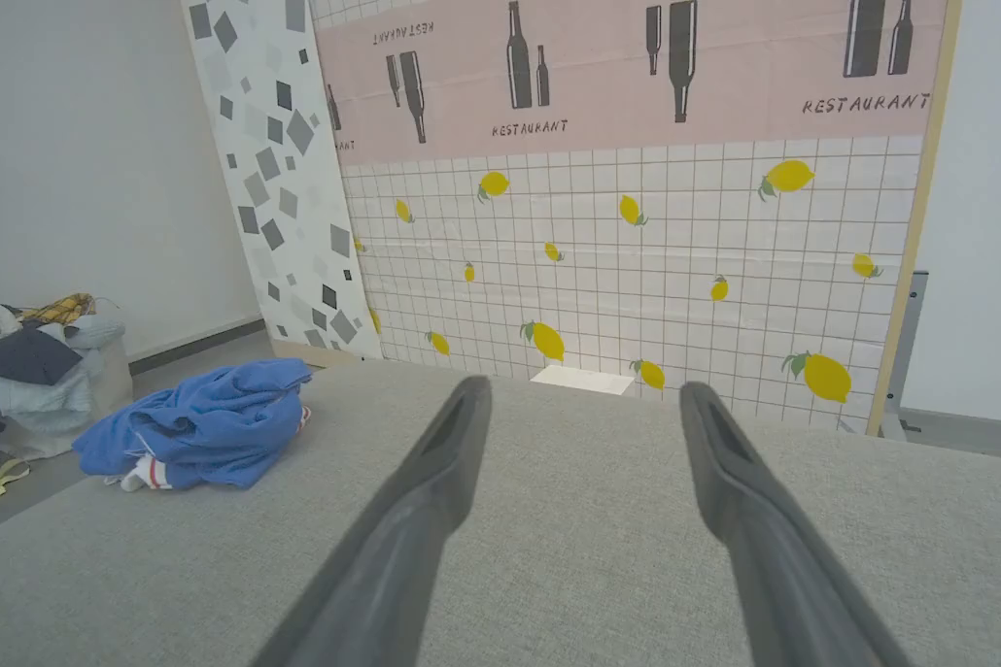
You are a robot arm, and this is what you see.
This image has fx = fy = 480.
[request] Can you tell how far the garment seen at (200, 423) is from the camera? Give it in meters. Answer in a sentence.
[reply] The distance between the lens and the garment seen at (200, 423) is 0.378 meters.
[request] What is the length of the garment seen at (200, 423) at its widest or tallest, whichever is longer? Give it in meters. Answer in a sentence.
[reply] Based on the photo, the length of the garment seen at (200, 423) is estimated at 0.205 meters.
